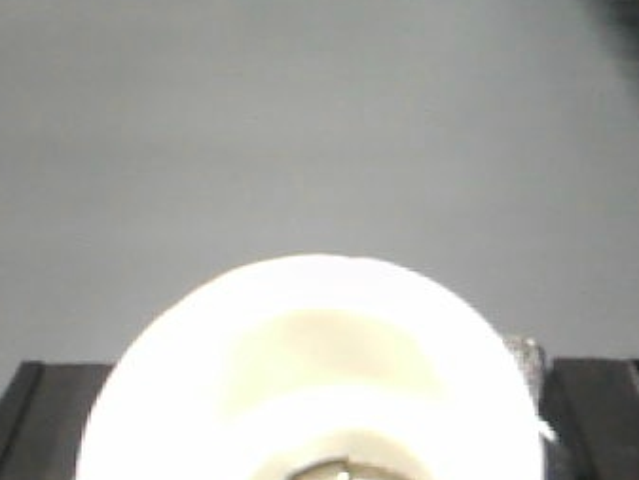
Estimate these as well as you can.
**Question:** Find which of the spot at pixel 10,4 and the spot at pixel 162,139 lies farther from the camera.
A. the spot at pixel 10,4 B. the spot at pixel 162,139
**Answer:** A.

**Question:** Between the spot at pixel 148,86 and the spot at pixel 154,10, what's the distance?
A. 102 cm B. 19 cm C. 33 cm D. 58 cm
**Answer:** C.

**Question:** What's the distance between the spot at pixel 162,54 and the spot at pixel 10,4?
A. 43 cm B. 25 cm
**Answer:** A.

**Question:** Using depth, how far is the spot at pixel 162,139 from the spot at pixel 325,82?
A. 40 cm B. 82 cm C. 57 cm D. 28 cm
**Answer:** A.

